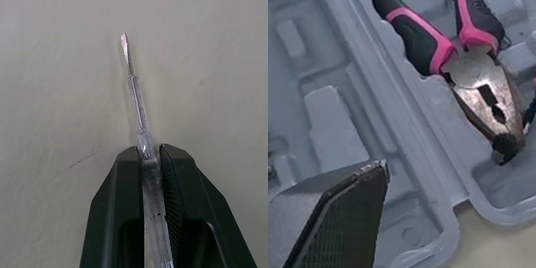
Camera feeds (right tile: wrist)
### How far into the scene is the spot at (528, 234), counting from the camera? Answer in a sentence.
The depth is 22.2 cm.

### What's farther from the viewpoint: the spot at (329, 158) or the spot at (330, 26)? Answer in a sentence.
It would be the spot at (330, 26).

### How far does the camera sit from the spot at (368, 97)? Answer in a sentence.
The spot at (368, 97) sits about 25.3 cm away.

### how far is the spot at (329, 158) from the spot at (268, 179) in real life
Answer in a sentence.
It comes to 2.8 cm.

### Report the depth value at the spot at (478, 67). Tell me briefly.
About 24.8 cm.

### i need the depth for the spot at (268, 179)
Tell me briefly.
24.4 cm from the camera.

